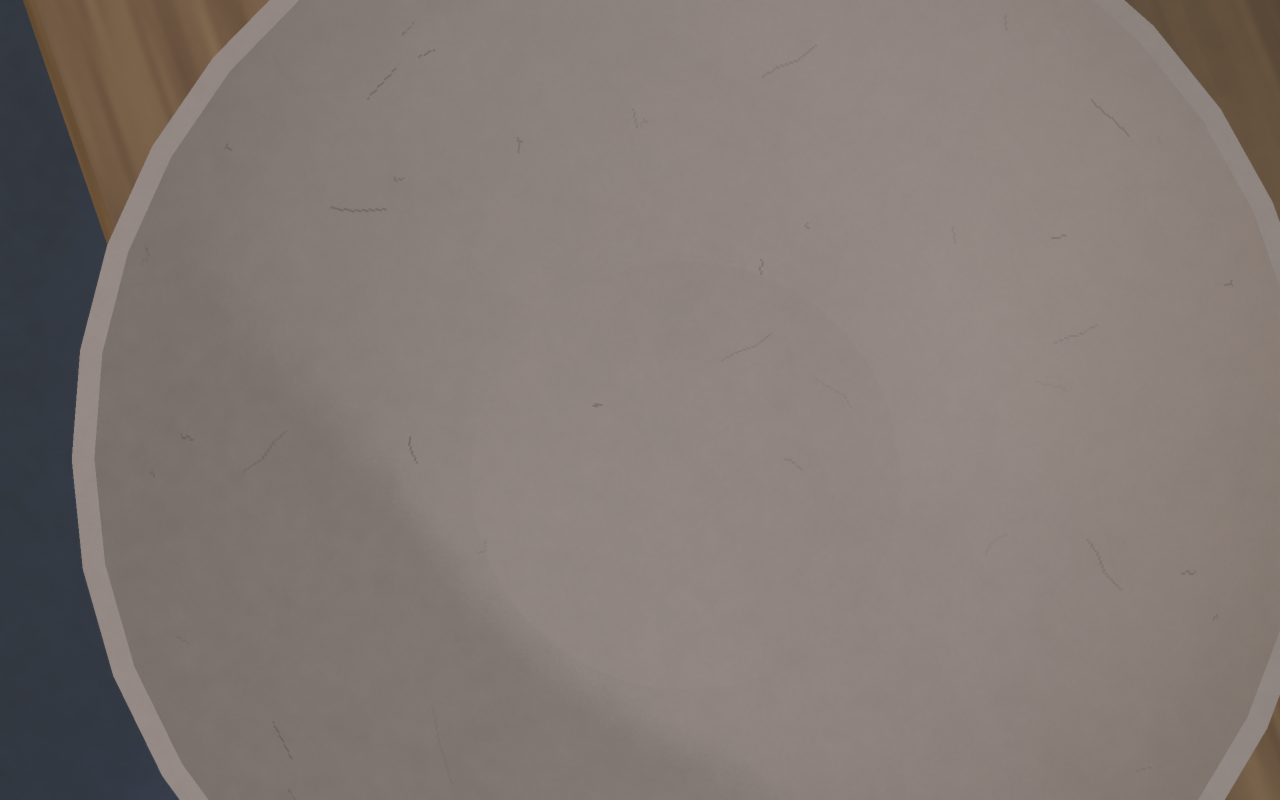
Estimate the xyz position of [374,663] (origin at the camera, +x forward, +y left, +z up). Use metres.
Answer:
(0.353, 0.040, -0.040)

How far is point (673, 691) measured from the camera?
1.192 feet

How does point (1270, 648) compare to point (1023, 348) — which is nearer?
point (1270, 648)

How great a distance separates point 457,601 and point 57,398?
0.90m

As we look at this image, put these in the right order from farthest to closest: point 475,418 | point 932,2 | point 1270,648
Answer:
point 475,418, point 932,2, point 1270,648

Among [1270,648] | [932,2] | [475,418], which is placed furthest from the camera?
[475,418]

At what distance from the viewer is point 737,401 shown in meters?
0.37

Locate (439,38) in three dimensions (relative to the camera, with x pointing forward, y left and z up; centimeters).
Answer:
(34.6, 3.0, 5.4)

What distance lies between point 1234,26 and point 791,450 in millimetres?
103

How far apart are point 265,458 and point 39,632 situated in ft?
2.94

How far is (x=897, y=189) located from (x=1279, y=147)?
2.62 inches

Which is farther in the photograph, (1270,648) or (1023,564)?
(1023,564)

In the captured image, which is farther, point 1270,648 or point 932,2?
point 932,2

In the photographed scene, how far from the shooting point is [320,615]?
0.35 metres

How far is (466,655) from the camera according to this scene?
36.1cm

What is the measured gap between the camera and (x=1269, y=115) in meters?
0.38

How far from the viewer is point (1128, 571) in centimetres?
34.7

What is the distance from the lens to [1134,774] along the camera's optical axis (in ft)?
1.07

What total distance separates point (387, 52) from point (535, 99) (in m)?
0.03

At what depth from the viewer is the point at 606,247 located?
1.218 ft

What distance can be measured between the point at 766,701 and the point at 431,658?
0.172 feet

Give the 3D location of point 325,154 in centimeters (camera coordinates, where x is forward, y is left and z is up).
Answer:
(34.6, 4.7, 3.7)

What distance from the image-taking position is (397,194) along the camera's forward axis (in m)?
0.36
